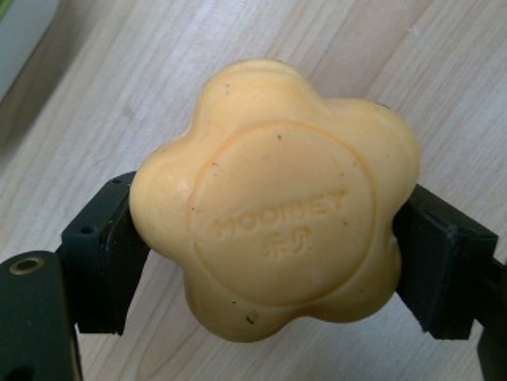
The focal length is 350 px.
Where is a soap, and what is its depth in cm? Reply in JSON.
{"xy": [268, 196], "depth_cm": 5.8}
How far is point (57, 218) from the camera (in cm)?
13.1
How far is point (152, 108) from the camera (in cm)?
12.4
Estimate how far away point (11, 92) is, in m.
0.127
